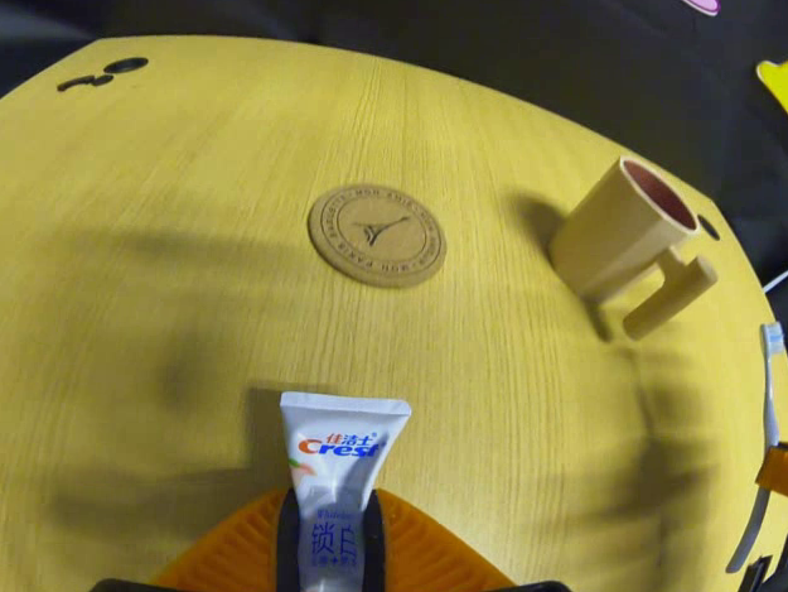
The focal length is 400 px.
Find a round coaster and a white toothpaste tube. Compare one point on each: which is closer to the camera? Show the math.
Round coaster: at (373, 227), depth ≈ 25.4 cm
White toothpaste tube: at (341, 427), depth ≈ 14.1 cm
Comparison: 14.1 < 25.4
Closer: white toothpaste tube
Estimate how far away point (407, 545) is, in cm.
10.2
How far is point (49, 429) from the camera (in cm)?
15.3
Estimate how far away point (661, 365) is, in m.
0.254
